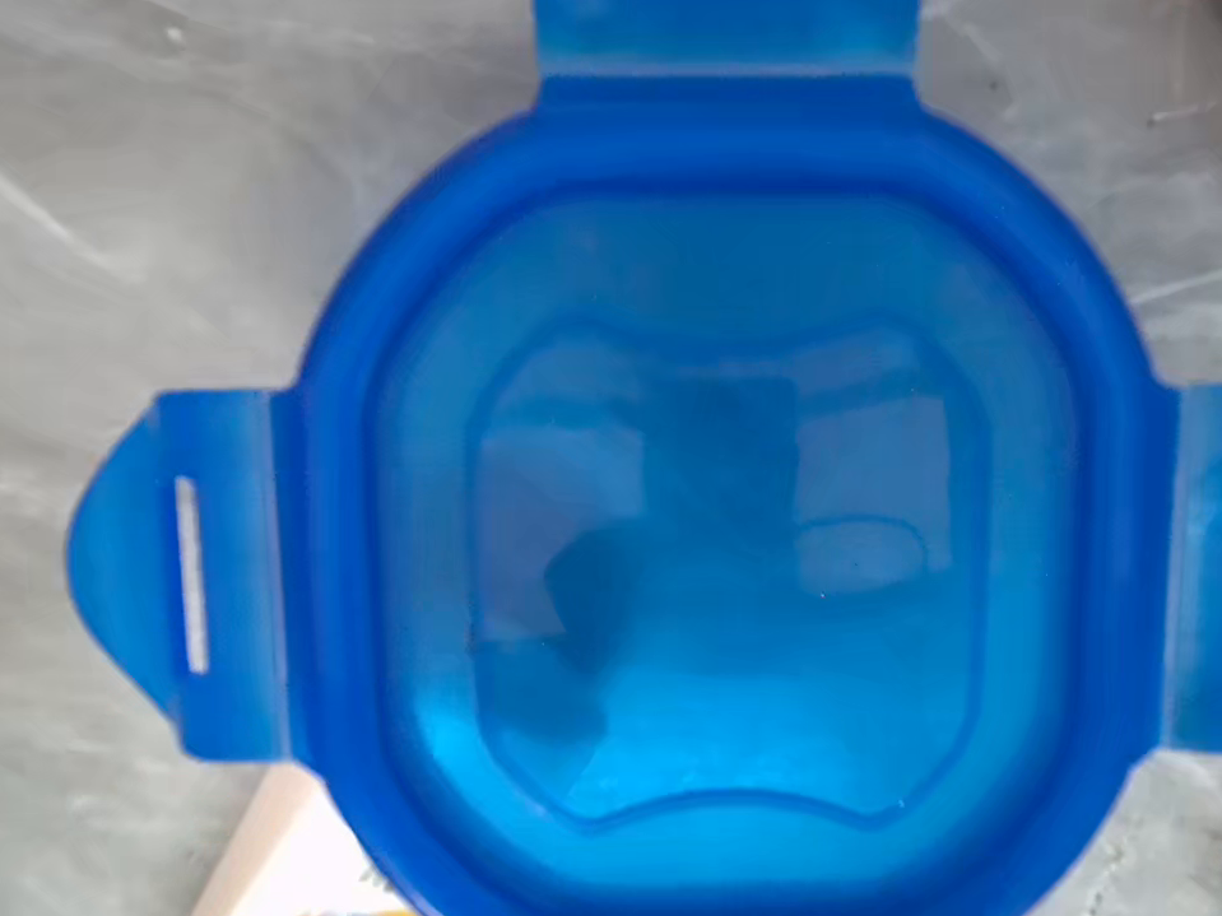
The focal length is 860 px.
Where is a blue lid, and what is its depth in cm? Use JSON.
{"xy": [721, 622], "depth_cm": 8.1}
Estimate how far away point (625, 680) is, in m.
0.082
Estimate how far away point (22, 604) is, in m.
0.135
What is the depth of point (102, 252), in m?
0.122
